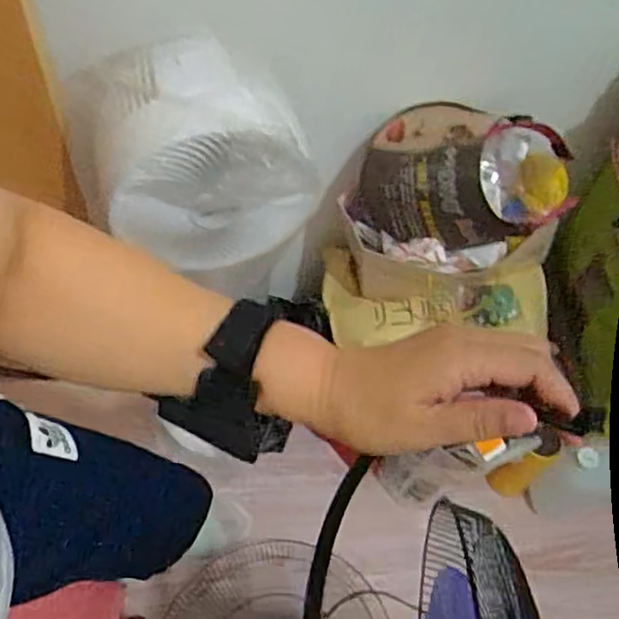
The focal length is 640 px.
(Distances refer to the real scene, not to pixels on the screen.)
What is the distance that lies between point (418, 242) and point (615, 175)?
11.70 inches

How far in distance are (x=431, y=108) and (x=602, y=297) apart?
400 mm

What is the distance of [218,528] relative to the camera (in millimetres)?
1165

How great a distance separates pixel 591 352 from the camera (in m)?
1.06

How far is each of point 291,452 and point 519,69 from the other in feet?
2.60

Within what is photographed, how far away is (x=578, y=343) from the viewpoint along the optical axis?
1068 millimetres

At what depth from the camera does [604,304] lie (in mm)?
1008

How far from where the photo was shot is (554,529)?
46.02 inches

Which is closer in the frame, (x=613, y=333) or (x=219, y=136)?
(x=219, y=136)

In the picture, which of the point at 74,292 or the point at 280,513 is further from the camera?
the point at 280,513

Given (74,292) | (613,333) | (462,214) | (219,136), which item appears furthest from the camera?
(613,333)

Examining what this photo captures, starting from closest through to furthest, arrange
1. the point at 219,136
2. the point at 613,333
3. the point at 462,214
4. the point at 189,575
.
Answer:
the point at 219,136 < the point at 462,214 < the point at 613,333 < the point at 189,575

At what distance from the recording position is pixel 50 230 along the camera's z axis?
0.34 metres

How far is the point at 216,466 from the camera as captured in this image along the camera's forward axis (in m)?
1.24

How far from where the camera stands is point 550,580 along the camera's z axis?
116.9 cm

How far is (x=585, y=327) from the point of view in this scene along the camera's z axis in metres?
1.05

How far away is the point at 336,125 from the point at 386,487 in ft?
2.15

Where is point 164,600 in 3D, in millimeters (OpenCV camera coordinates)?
(-254, 508, 1111)

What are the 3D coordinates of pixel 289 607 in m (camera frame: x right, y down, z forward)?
(-0.035, 0.517, 1.105)

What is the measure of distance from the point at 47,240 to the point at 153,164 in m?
0.33

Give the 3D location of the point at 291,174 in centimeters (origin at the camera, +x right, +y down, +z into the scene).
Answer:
(-2.0, -14.5, 68.2)

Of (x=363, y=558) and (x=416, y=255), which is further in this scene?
(x=363, y=558)

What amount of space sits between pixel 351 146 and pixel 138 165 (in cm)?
51.6
